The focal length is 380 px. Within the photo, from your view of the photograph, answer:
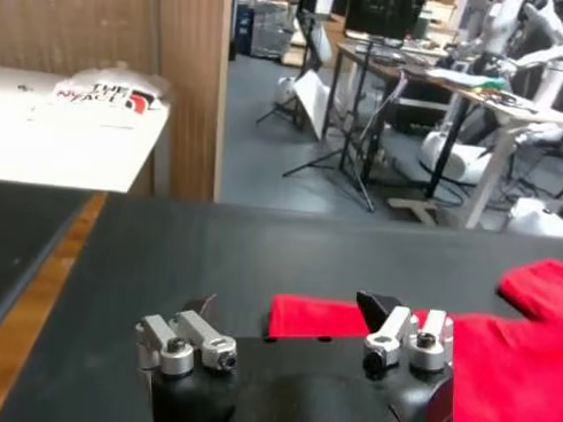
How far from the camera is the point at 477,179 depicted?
9.204ft

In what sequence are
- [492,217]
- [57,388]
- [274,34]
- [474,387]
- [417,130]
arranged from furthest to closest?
[274,34] → [417,130] → [492,217] → [474,387] → [57,388]

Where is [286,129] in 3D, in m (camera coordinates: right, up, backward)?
(0.038, 0.711, -3.278)

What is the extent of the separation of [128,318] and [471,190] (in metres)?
2.854

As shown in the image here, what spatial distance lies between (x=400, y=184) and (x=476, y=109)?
1044 millimetres

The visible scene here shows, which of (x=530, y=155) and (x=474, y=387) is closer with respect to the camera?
(x=474, y=387)

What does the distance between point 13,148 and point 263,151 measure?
7.276ft

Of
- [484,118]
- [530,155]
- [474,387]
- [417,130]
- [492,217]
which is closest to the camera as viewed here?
[474,387]

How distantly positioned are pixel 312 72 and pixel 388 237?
3082 millimetres

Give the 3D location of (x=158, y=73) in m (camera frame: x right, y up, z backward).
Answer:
(-0.384, 0.428, -1.168)

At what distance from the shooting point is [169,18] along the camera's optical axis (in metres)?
1.043

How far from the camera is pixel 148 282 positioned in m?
0.393

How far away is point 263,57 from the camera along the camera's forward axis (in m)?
5.946

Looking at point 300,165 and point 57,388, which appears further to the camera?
point 300,165

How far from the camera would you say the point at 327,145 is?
3092mm

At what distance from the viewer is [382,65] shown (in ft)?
7.199

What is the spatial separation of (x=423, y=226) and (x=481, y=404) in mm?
302

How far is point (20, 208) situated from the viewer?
46.4 centimetres

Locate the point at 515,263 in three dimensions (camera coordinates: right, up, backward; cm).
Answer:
(33.6, -7.5, -54.4)

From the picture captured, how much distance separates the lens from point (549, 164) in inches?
138.72

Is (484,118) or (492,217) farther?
(484,118)

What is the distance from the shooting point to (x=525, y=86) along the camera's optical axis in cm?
247.4

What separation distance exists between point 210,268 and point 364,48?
2.676m
